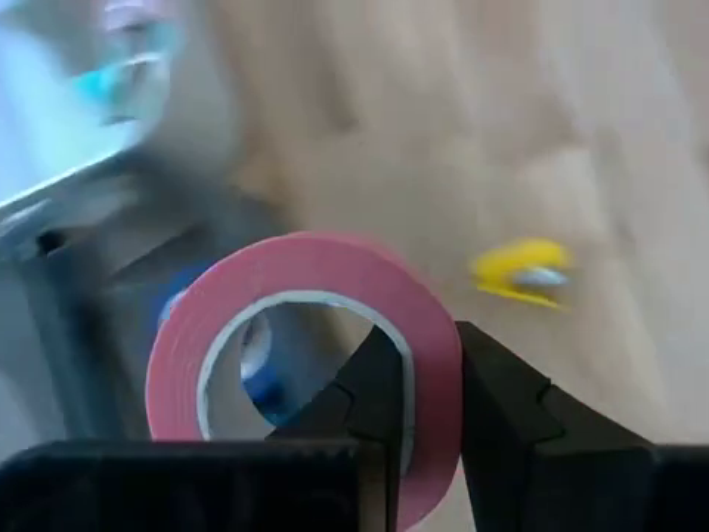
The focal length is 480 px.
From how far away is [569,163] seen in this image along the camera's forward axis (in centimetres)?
20.5

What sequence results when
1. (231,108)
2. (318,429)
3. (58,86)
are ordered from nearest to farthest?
(318,429), (231,108), (58,86)

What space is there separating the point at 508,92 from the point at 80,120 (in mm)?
221

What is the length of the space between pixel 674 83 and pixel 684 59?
10 millimetres

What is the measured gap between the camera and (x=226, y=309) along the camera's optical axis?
3.35 inches

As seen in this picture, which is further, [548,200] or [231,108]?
[231,108]

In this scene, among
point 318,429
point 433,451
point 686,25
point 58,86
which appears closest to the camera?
point 318,429

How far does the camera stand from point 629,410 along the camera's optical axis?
7.96 inches

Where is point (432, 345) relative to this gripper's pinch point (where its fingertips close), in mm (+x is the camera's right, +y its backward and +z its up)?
(-4, 26, 6)

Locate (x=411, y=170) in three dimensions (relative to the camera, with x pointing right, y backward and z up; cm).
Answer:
(2.7, -22.4, 4.5)

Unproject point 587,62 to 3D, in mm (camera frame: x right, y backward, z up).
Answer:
(101, -201, 88)

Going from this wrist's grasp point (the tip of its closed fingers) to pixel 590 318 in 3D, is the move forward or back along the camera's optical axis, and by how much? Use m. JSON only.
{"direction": "forward", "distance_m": 0.097}

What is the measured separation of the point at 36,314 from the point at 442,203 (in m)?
0.22

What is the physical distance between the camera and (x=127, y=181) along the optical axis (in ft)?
0.84

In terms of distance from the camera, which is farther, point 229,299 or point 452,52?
point 452,52

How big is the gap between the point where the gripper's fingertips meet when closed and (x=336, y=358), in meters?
0.13

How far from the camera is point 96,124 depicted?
26.0 cm

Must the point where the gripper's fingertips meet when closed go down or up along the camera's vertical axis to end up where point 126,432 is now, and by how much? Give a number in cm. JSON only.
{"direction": "down", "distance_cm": 7.1}

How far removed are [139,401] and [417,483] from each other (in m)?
0.22

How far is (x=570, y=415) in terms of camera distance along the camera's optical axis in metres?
0.06

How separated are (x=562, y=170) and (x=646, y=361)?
91 millimetres

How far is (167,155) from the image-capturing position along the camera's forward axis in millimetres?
251

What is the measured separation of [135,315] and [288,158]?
12.0 cm

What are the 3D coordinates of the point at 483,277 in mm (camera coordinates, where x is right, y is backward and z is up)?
(55, -201, -5)

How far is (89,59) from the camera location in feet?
0.80

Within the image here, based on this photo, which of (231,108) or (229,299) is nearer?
(229,299)

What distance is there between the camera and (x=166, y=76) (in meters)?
0.24
